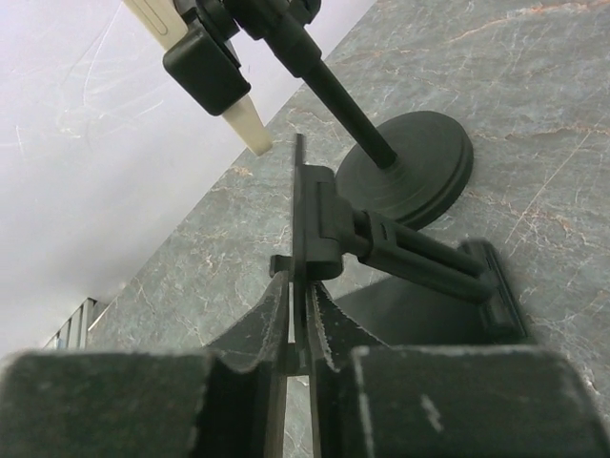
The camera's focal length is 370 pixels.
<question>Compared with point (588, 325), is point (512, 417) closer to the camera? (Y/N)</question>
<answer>Y</answer>
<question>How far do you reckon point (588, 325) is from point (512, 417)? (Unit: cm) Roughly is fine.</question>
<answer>18 centimeters</answer>
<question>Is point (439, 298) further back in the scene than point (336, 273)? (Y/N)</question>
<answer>Y</answer>
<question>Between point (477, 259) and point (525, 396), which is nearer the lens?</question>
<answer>Point (525, 396)</answer>
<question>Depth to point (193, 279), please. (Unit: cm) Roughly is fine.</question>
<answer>41 centimeters</answer>
